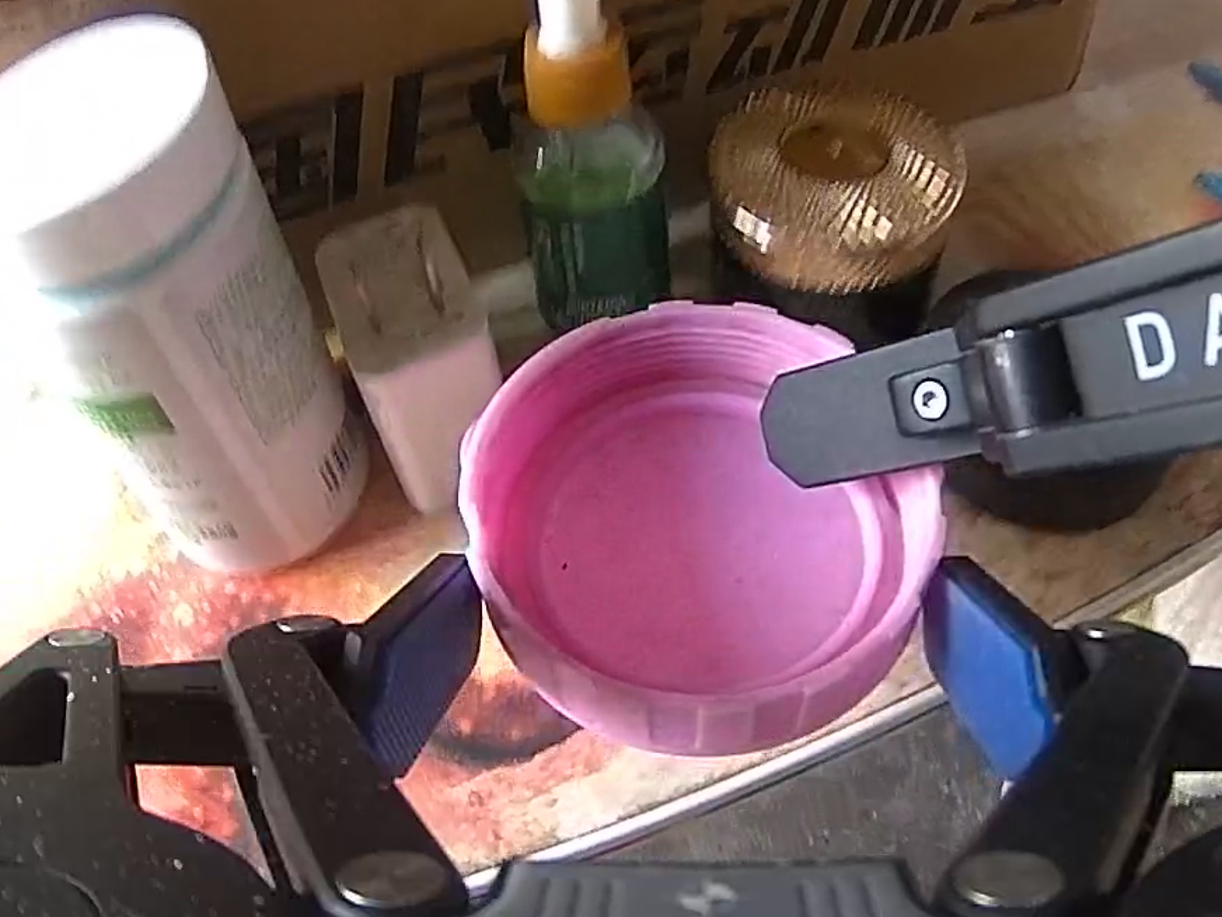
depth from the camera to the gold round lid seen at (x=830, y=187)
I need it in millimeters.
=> 226 mm
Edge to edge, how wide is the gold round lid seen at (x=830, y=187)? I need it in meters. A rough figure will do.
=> 0.06 m
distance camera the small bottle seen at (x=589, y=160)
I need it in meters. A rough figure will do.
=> 0.21 m
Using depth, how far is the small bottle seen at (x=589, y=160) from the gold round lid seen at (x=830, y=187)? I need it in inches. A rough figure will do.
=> 2 in
